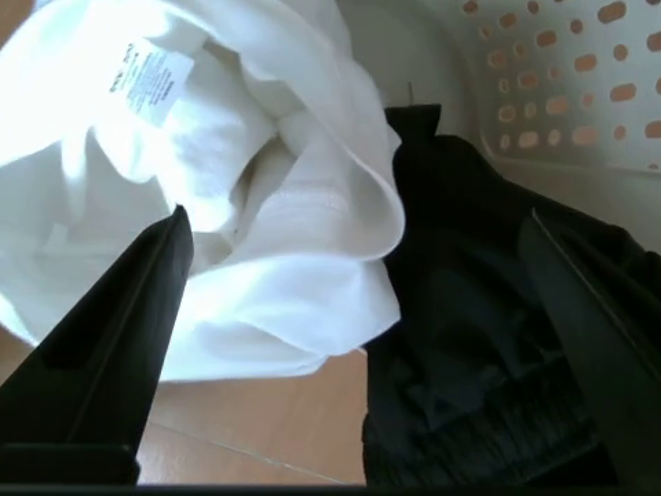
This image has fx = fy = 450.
Compute the depth of the surface at <309, 83> in camera coordinates. Report lengths in cm. Round it. Answer: 20
the surface at <486, 105> or the surface at <340, 190> nearer to camera Answer: surface at <340, 190>
Please report the distance between the lens and the surface at <462, 277>. Report lengths in cm. Round it. Answer: 24
Can you estimate how far the surface at <462, 277> is from the surface at <486, 105>, in cm? Round it. Answer: 35
Depth of the surface at <17, 112> from the viewer, in cm? Round it. Answer: 17
Of the surface at <511, 138> and the surface at <282, 281>, which has the smaller depth? Answer: surface at <282, 281>
Work out how far the surface at <309, 83> is from the surface at <511, 138>. Report lengths in cm. Round it. Answer: 37
